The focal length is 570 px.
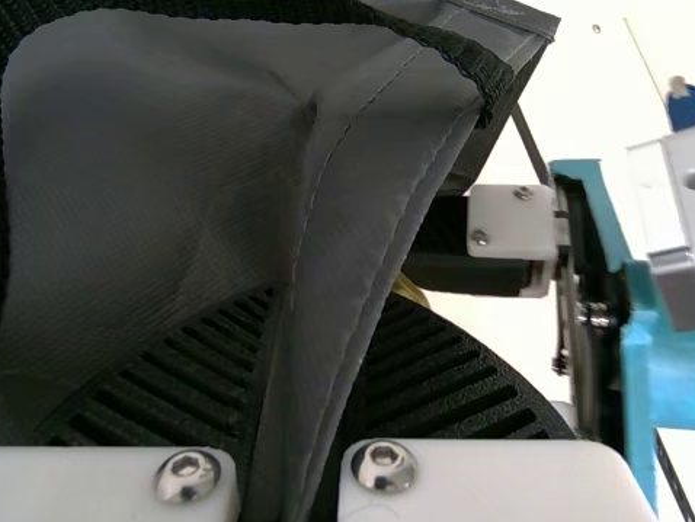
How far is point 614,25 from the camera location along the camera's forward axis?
2.293 feet

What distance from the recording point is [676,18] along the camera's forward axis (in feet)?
2.214

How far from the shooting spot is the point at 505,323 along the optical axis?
453 mm

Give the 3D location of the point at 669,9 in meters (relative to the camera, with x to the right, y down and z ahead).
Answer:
(0.400, -0.312, 0.680)

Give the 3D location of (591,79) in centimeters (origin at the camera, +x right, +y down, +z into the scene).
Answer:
(27.7, -20.7, 63.1)

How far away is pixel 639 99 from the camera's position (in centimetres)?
67.3

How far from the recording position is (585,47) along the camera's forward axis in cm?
64.5

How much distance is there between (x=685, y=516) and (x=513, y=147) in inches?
14.38

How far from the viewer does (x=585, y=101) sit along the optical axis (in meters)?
0.612

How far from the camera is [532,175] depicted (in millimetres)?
529

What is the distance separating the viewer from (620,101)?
0.650m

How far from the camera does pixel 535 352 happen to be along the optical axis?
461 millimetres

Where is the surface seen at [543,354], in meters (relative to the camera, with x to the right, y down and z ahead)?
(0.161, 0.077, 0.465)
